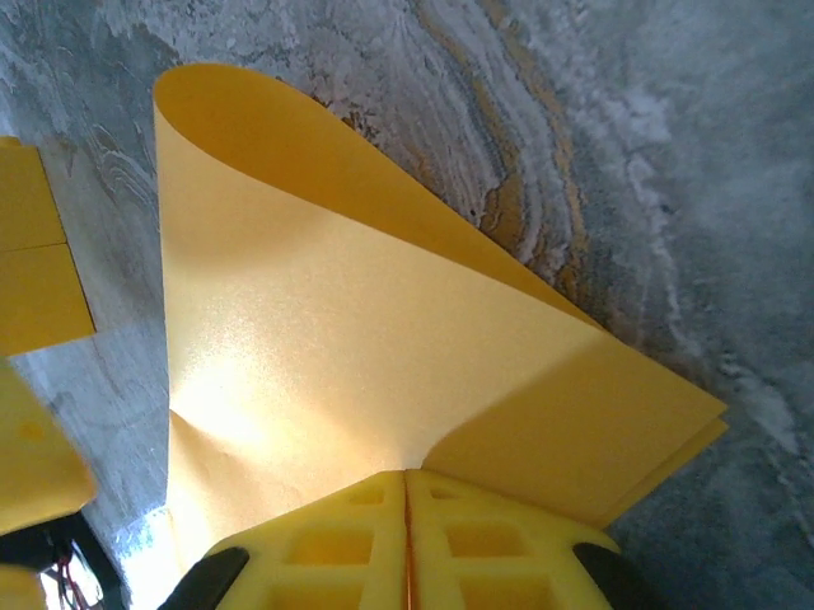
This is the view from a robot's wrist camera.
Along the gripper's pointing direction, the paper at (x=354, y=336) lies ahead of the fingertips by 0.5 centimeters.
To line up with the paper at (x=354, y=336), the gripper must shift left.
